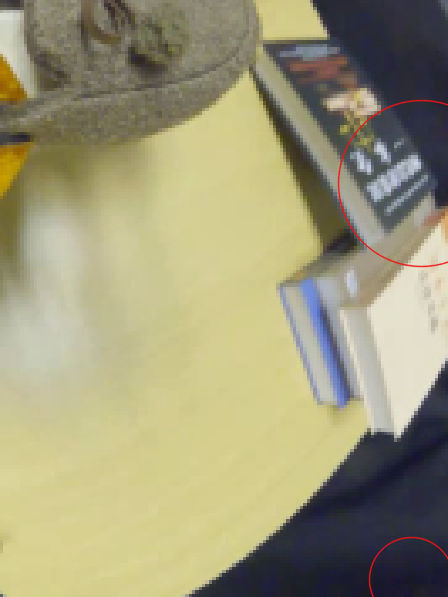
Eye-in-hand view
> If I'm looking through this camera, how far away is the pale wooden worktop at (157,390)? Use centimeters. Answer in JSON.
{"answer_cm": 34.8}
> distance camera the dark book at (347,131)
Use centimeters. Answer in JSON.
{"answer_cm": 38.9}
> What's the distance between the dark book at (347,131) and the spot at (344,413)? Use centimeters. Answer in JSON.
{"answer_cm": 35.5}
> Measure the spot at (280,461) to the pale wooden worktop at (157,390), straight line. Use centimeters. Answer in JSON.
{"answer_cm": 19.7}
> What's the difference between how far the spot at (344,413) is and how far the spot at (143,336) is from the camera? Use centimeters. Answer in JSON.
{"answer_cm": 15.2}
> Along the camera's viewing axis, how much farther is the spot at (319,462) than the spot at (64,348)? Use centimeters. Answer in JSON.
{"answer_cm": 16.8}
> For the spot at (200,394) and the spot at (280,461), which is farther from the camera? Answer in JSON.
{"answer": "spot at (280,461)"}
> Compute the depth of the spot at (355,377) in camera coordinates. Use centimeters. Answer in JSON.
{"answer_cm": 38.6}
